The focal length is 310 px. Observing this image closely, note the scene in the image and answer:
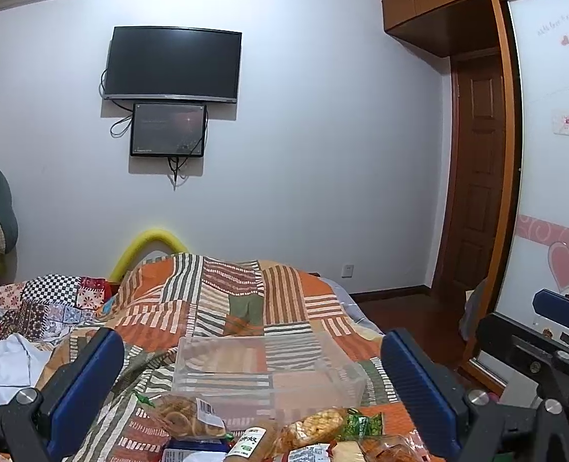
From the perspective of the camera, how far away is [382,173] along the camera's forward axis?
209.4 centimetres

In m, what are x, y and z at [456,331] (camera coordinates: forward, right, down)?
(1.839, 1.208, 0.674)

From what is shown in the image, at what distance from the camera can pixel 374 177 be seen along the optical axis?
2.07 m

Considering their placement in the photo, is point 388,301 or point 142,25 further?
point 388,301

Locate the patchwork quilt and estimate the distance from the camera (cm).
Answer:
(233, 305), 81.3 cm

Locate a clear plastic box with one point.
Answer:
(268, 370)

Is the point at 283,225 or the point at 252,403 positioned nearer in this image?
the point at 252,403

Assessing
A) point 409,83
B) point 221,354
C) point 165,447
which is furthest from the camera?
point 409,83

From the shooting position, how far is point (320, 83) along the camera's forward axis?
179.5 cm

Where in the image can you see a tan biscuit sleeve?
(248, 451)

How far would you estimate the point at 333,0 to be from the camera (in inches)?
66.62

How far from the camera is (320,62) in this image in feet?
5.79

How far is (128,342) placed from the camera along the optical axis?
46.8cm

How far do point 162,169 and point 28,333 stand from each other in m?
1.10

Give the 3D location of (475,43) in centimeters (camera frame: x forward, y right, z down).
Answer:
(165.4, 144.3, -137.1)

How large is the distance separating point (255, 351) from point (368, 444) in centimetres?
26.7

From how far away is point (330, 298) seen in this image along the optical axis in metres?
0.91

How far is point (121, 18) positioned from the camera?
4.219 ft

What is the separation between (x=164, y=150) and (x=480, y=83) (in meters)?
2.26

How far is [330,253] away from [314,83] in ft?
3.65
